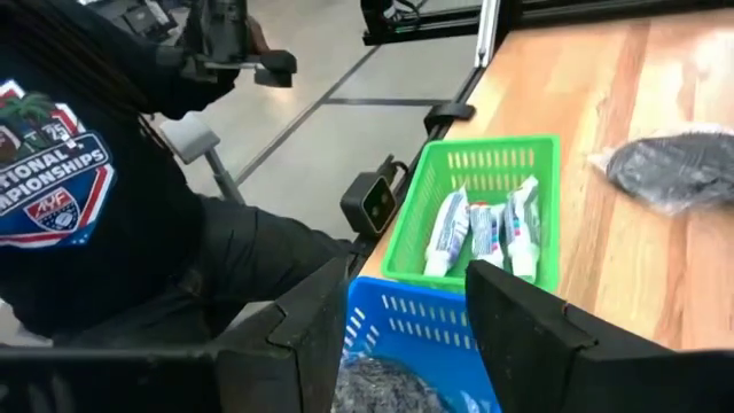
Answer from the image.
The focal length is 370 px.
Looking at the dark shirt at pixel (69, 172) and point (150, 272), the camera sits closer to the dark shirt at pixel (69, 172).
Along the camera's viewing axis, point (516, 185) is 13 inches out.
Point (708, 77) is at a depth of 14 inches.
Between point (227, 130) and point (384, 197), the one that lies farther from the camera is point (227, 130).
